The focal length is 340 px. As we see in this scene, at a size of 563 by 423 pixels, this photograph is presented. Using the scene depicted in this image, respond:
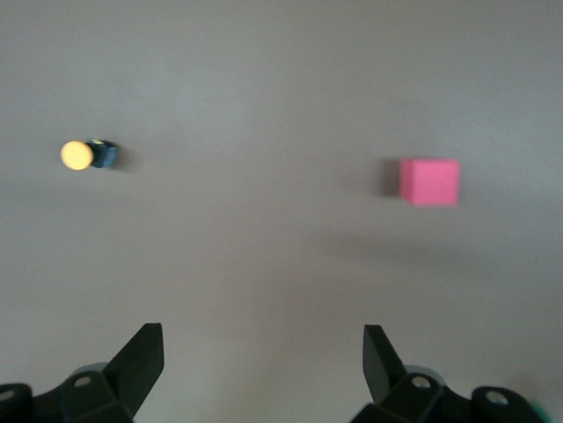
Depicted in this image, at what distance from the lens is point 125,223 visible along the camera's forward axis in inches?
21.53

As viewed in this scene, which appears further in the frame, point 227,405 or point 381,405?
point 227,405

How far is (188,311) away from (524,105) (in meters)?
0.611

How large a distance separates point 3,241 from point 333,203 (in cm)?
54.5

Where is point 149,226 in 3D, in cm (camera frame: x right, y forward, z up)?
(-21.7, 54.7, -1.7)

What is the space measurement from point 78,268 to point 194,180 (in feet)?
0.831

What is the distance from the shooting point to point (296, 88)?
1.623 feet

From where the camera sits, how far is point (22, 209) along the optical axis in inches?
21.52

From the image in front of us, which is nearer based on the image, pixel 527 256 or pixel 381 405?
pixel 381 405

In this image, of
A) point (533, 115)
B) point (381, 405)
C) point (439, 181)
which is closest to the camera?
point (381, 405)

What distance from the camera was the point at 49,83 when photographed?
1.649 feet

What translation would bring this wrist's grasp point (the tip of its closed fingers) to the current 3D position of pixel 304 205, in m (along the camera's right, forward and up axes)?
(0.042, 0.368, 0.077)

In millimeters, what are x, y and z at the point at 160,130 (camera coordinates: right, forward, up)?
(-187, 514, 127)

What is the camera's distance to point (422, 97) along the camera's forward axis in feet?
1.616

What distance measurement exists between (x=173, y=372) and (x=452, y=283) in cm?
50.4

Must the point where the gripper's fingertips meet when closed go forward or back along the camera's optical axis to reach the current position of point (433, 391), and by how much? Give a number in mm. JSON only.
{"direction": "back", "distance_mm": 65}

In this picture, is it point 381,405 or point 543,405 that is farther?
point 543,405

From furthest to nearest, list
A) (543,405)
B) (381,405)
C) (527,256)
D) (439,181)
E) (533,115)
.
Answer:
1. (543,405)
2. (527,256)
3. (533,115)
4. (439,181)
5. (381,405)

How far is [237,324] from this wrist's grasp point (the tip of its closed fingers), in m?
0.440

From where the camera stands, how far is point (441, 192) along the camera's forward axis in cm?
46.2

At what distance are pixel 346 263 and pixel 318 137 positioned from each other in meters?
0.203

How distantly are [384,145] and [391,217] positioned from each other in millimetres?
111

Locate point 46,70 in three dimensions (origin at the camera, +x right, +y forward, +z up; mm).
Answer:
(-351, 499, 213)

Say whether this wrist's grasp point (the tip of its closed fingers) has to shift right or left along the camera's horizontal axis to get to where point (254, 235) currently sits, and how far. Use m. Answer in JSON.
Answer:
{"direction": "left", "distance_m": 0.037}

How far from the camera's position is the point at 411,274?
553 millimetres

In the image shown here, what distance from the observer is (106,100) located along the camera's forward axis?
1.660 ft

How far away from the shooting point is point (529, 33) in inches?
18.52
